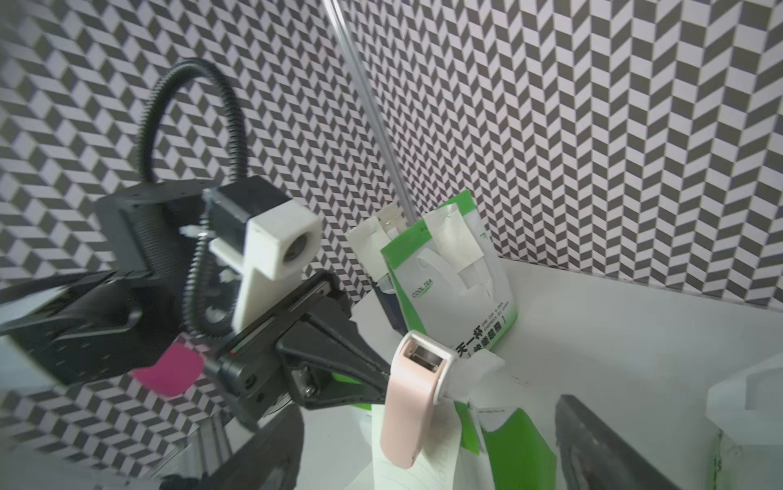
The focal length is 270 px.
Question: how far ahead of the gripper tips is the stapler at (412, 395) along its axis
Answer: Around 3 cm forward.

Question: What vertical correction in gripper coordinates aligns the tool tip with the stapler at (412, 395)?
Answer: It's 3 cm down in the gripper's frame.

